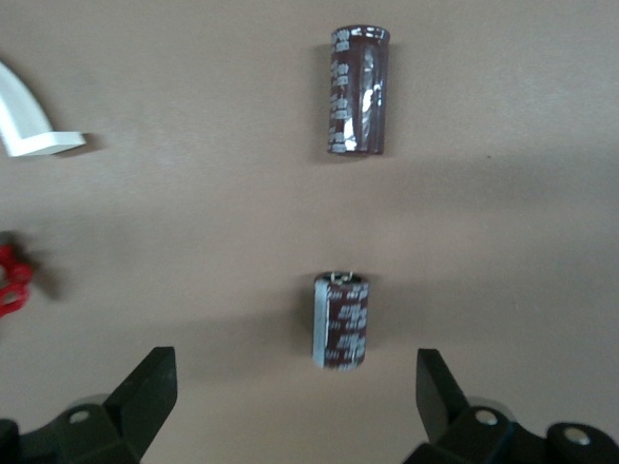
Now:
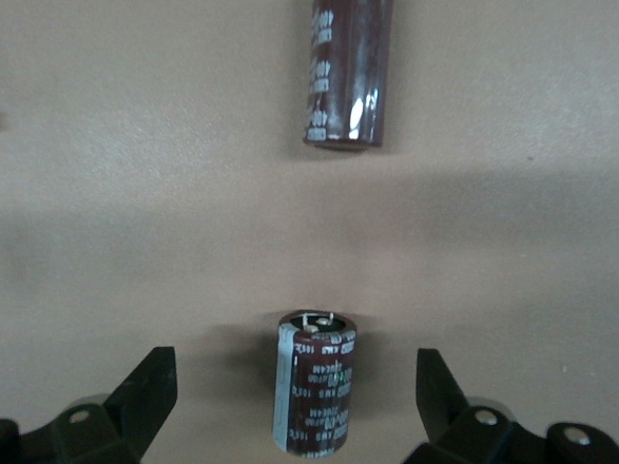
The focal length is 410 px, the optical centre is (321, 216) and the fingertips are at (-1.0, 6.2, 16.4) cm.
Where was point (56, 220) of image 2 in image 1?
[145, 214]
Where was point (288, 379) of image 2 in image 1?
[323, 317]
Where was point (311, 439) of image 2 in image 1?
[341, 357]
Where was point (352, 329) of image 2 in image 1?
[367, 282]
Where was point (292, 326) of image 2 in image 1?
[325, 280]
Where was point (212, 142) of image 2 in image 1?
[259, 152]
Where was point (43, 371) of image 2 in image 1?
[138, 325]
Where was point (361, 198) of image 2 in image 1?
[368, 189]
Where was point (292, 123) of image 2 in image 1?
[318, 137]
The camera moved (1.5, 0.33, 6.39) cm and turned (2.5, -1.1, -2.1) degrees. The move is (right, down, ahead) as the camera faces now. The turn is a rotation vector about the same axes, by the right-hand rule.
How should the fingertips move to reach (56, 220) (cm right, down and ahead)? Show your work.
Match in image 1: (145, 214)
Lens distortion: small
Corrected for the turn = (145, 214) rotated by (-2.5, 1.1, 2.1) degrees = (154, 226)
Parallax in x = 154 - 56 = 98 px
Pixels from centre = 154 - 321 = -167 px
Depth = (focal length × move right - pixels from centre × move ahead) / parallax = (410 × 1.5 - (-167) × 6.39) / 98 = (615 - (-1067.13)) / 98 = 1682.13 / 98 = 17.2 cm
Right of the camera ≈ -11.3 cm
Down from the camera ≈ 0.2 cm
Offset = (right, down, depth) - fingertips = (-11.3, 0.2, 17.2) - (-1.0, 6.2, 16.4) = (-10.3, -6.0, 0.8) cm
Would the fingertips close on that exact spot? no
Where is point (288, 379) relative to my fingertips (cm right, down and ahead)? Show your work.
Match in image 1: (323, 317)
Lens distortion: small
Corrected for the turn = (323, 317) rotated by (-2.5, 1.1, 2.1) degrees = (327, 336)
Parallax in y = 336 - 379 = -43 px
Pixels from centre = 336 - 216 = 120 px
Depth = (focal length × move down - pixels from centre × move ahead) / parallax = (410 × 0.33 - 120 × 6.39) / (-43) = (135.3 - 766.8) / (-43) = -631.5 / (-43) = 14.7 cm
Right of the camera = (x - centre x) × depth / focal length = (288 - 321) × 14.7 / 410 = -1.2 cm
Down from the camera = (y - centre y) × depth / focal length = (379 - 216) × 14.7 / 410 = 5.8 cm
Offset = (right, down, depth) - fingertips = (-1.2, 5.8, 14.7) - (-1.0, 6.2, 16.4) = (-0.2, -0.4, -1.7) cm
Would the fingertips close on that exact spot? yes
